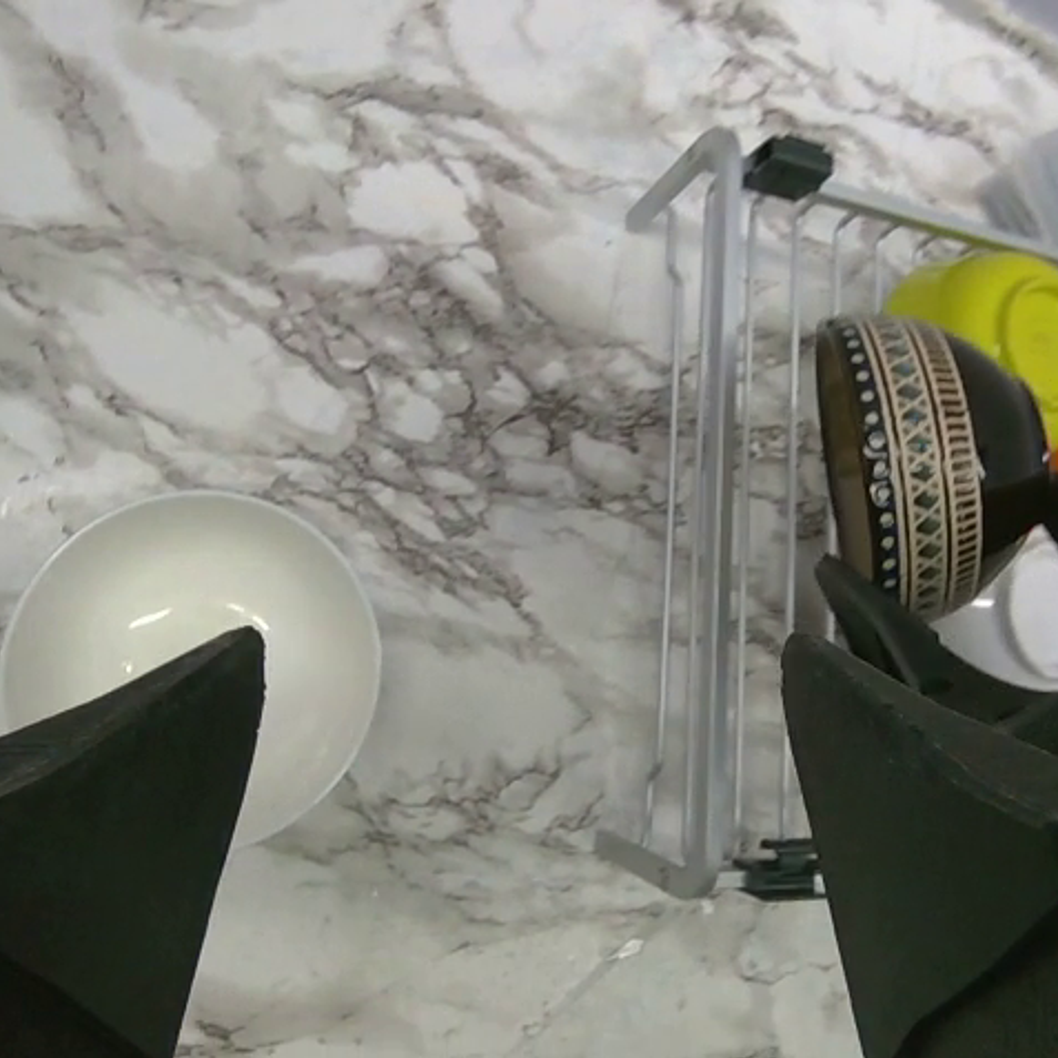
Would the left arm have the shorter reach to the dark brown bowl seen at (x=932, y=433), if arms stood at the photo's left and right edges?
No
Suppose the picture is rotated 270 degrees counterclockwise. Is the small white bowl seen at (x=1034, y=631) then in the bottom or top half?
Bottom
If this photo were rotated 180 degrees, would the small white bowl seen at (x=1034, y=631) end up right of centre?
No
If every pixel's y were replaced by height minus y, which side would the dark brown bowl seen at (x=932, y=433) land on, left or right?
Right
